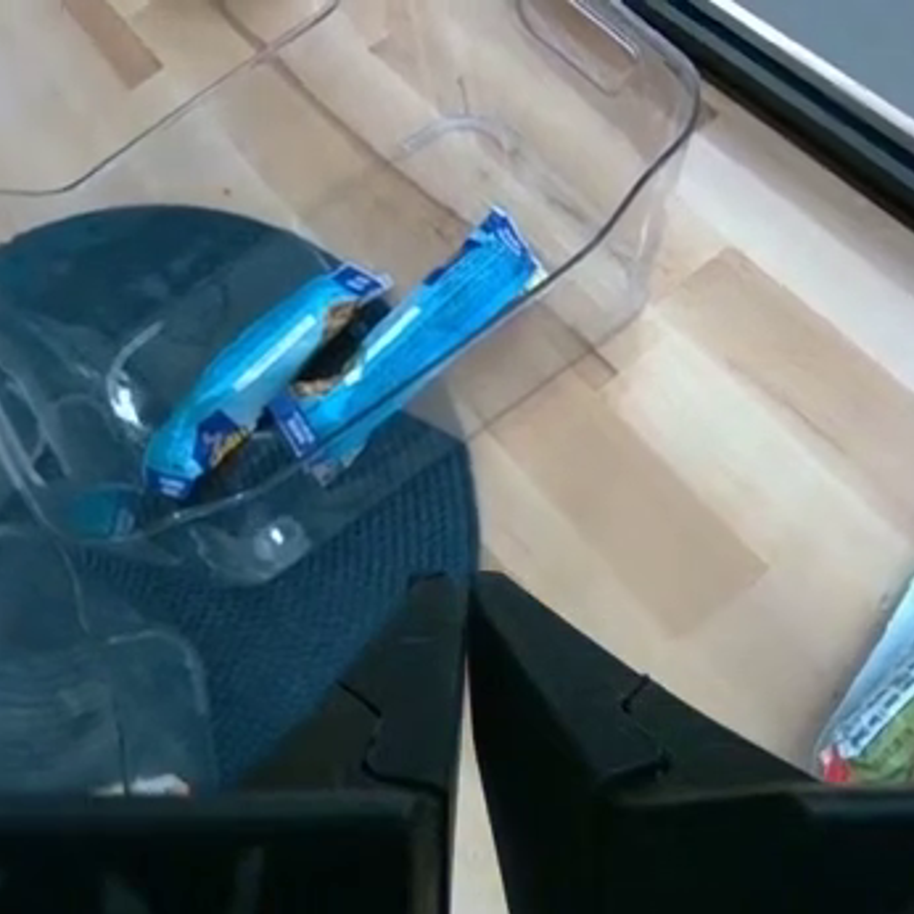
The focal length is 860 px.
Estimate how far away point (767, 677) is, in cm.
30.0
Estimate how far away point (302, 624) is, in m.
0.34
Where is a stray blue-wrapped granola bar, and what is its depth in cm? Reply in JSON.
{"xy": [334, 408], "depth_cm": 34.7}
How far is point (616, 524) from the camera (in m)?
0.33
